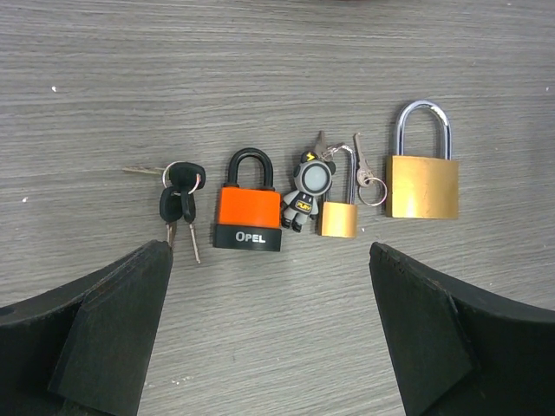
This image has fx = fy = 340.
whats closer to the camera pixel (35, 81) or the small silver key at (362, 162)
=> Pixel (35, 81).
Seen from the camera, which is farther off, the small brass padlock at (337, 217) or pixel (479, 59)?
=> Pixel (479, 59).
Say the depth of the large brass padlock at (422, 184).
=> 10.8 inches.
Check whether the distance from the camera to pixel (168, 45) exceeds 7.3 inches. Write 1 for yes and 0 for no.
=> 1
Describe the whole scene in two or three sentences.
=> Three padlocks and some keys are laid out in a loose row on a grey, wood-grained surface. A small figure charm lies near the middle of the row, and a bunch of black-headed keys is at the left. Two dark gripper fingers reach in from the lower corners.
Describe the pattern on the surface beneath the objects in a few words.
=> Streaky grey wood grain
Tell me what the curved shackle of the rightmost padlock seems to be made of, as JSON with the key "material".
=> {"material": "metal"}
